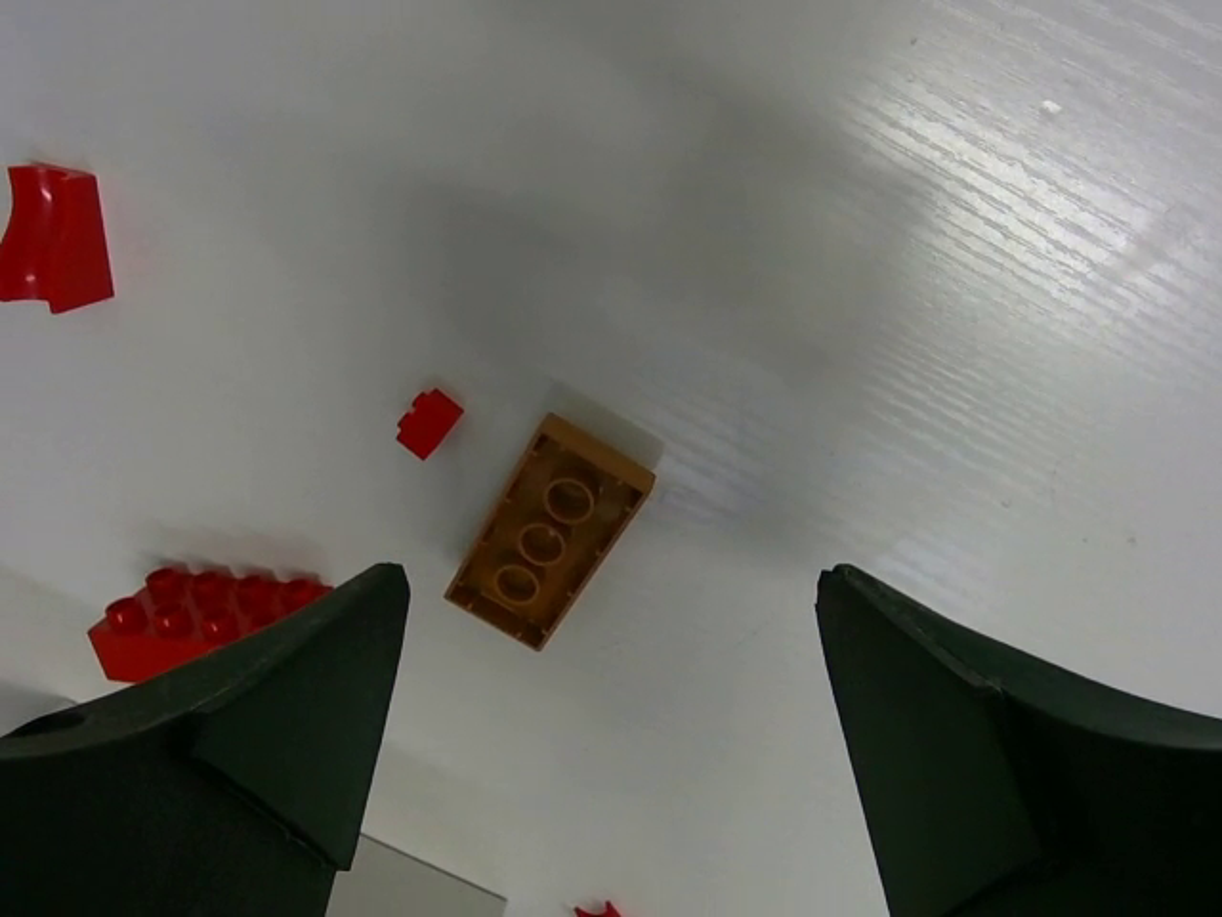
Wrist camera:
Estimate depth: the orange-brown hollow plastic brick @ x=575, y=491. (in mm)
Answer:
About 193 millimetres
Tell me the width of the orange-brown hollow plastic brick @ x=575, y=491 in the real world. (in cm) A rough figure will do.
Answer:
About 3 centimetres
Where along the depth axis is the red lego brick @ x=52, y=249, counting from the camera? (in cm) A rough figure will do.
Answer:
About 18 centimetres
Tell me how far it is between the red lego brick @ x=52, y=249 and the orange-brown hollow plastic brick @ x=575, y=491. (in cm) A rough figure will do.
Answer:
About 14 centimetres
